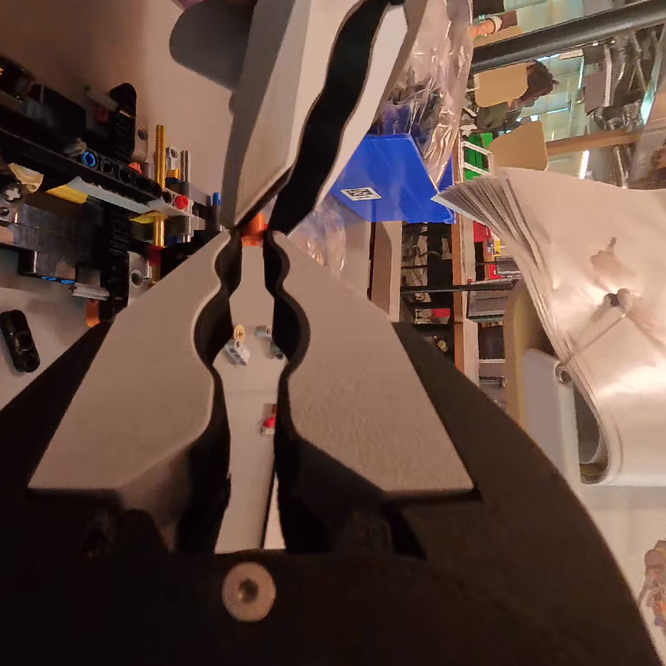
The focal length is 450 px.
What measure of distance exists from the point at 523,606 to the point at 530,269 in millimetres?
300

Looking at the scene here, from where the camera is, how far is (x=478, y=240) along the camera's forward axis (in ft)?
11.297

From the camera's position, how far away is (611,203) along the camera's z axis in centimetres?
40.0

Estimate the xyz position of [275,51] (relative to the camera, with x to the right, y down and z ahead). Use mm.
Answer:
(-16, -76, 112)

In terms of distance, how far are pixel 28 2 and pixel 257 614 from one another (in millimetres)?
206

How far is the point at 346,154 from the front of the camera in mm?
164

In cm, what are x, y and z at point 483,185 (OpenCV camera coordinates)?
(11.3, -11.9, 37.0)

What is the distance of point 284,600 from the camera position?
0.053 metres

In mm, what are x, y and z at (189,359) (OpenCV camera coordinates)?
(-27, 4, 82)

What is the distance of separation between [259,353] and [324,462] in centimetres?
24.8

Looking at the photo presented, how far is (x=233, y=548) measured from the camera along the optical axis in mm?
282

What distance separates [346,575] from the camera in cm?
5.6

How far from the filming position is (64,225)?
0.487 ft

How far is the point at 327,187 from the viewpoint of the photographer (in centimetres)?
16.1

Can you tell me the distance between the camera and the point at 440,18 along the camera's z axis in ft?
1.146
